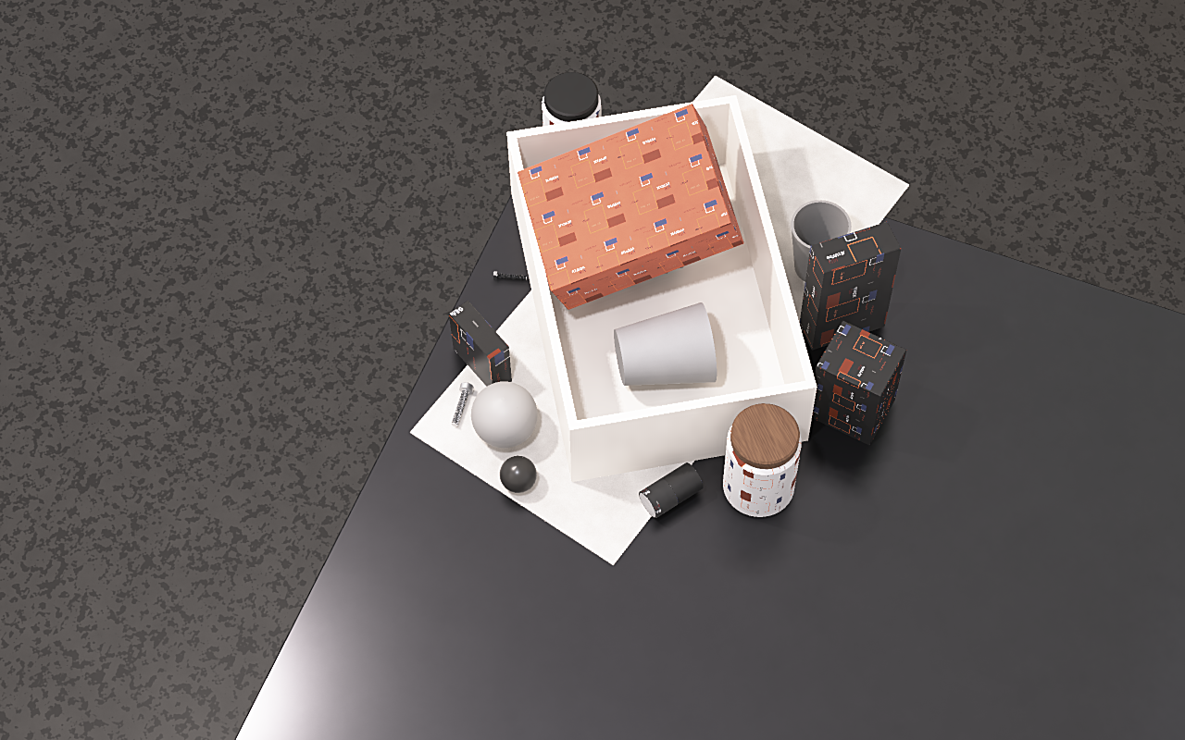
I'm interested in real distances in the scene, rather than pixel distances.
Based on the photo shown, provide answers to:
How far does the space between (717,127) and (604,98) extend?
3.444 ft

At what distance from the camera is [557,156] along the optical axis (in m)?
2.360

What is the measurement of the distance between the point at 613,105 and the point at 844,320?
47.07 inches

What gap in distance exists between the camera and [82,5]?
141.71 inches

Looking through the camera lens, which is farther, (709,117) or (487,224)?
(487,224)

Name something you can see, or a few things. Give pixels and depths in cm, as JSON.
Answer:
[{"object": "bolt", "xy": [466, 391], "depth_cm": 237.8}, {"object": "cup", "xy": [816, 229], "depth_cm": 244.3}]

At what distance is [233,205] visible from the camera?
3.402m

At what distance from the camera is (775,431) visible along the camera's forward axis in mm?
2223

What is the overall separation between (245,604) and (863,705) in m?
1.151

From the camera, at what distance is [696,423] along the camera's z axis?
2271 mm

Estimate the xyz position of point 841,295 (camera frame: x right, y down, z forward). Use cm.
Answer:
(26.6, -8.0, 232.6)

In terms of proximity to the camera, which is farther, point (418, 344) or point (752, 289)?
point (418, 344)

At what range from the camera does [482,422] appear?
2308 millimetres

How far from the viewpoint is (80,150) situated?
3.456 m

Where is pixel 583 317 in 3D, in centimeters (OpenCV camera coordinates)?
(-1.0, -5.8, 243.2)

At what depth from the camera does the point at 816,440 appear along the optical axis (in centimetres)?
235.8

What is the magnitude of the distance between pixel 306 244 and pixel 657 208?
3.861ft

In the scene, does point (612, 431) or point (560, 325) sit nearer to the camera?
point (612, 431)
